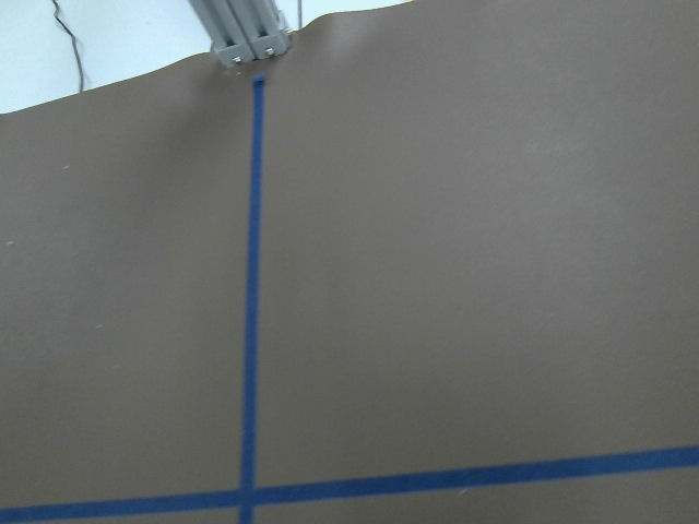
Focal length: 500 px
the point at (x=153, y=277) camera depth: 40.3 centimeters
depth to the point at (x=447, y=331): 33.7 centimeters
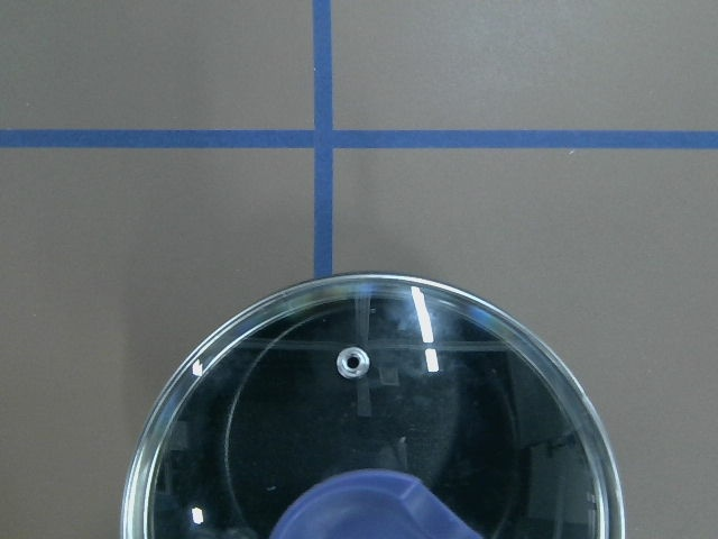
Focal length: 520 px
the point at (x=52, y=27) camera depth: 29.0 centimeters
depth to the point at (x=577, y=394): 22.9 centimeters
